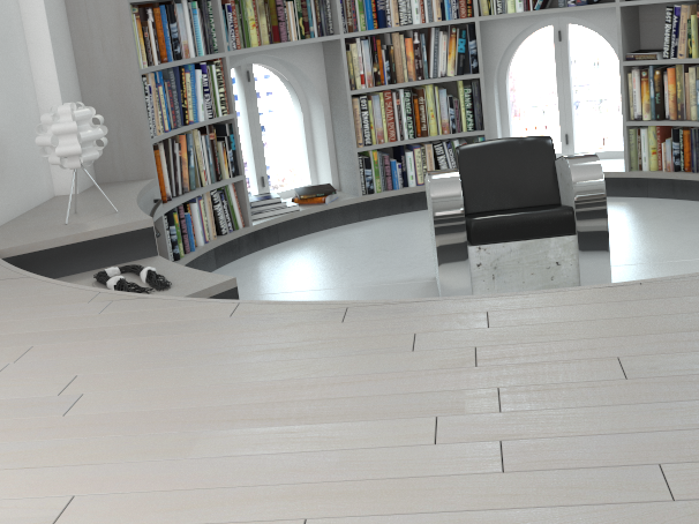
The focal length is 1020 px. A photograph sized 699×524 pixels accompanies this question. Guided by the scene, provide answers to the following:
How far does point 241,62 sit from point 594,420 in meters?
5.32

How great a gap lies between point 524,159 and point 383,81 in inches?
76.9

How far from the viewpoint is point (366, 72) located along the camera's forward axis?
691cm

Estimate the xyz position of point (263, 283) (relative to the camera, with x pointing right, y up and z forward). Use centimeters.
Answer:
(-49, -12, 585)

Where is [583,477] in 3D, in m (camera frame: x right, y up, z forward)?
(0.41, -0.38, 1.81)

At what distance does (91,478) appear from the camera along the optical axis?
2031 millimetres

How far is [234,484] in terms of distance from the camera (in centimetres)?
193

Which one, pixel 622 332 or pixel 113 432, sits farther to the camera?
pixel 622 332

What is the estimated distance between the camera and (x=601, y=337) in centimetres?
245

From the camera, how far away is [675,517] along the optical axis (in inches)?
64.8

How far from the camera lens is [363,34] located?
22.4ft

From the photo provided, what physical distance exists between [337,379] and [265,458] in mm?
407

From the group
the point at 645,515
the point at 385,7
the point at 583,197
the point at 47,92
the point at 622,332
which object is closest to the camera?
the point at 645,515

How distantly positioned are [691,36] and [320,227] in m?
2.67

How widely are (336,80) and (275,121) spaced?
20.1 meters

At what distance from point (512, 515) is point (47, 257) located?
308 cm

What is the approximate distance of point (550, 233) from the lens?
16.0 feet

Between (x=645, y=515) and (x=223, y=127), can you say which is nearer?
(x=645, y=515)

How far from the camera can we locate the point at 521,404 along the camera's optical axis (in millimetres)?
2134

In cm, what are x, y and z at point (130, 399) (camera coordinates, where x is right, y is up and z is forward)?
(-52, -32, 241)

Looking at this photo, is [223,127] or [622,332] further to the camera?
[223,127]

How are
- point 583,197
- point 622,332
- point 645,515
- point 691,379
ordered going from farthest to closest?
point 583,197 → point 622,332 → point 691,379 → point 645,515

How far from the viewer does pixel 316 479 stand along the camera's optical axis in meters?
1.91
